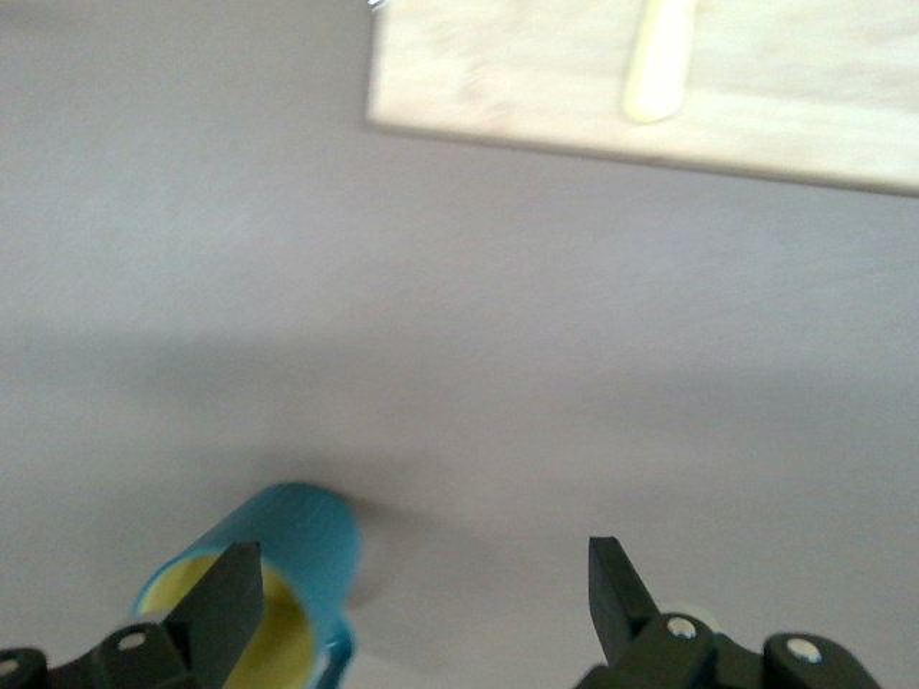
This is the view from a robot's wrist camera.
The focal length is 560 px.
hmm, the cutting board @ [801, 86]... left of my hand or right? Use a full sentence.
Relative to the gripper, the cutting board @ [801, 86] is on the right.
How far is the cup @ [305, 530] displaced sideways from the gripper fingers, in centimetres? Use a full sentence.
Lining my fingers up with the cup @ [305, 530] takes a sideways move of 6.8 centimetres left.
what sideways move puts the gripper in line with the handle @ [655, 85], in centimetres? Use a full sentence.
The left/right gap between the gripper fingers and the handle @ [655, 85] measures 11.1 centimetres right.
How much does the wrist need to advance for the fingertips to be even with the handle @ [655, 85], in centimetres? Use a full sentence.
The approach depth from the fingertips to the handle @ [655, 85] is about 14.2 centimetres.
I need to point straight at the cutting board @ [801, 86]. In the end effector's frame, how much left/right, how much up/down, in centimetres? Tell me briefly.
Move the gripper 19.2 centimetres right and 18.2 centimetres up.
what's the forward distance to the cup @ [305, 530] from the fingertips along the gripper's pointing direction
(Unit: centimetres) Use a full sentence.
Depth-wise, along the approach, the cup @ [305, 530] lies in front of the fingers by 11.2 centimetres.
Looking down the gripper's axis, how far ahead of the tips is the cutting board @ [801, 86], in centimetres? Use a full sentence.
Moving straight along its axis, the tool tip reaches the level of the cutting board @ [801, 86] after 14.8 centimetres.
